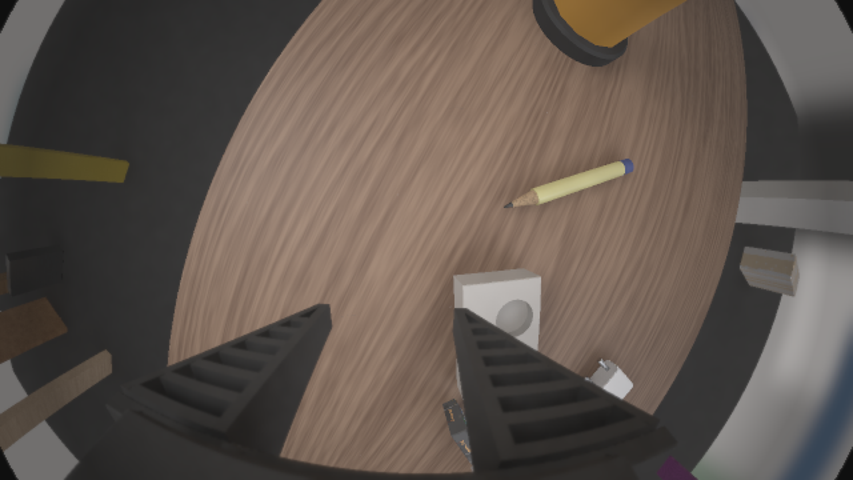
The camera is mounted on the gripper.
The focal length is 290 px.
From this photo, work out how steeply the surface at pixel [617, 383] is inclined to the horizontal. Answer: 2 deg
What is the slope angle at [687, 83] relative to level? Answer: 0 deg
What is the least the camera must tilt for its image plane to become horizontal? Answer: 8 deg
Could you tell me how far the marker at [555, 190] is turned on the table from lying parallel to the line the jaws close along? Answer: 20 deg
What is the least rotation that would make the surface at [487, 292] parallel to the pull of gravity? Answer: 90 deg
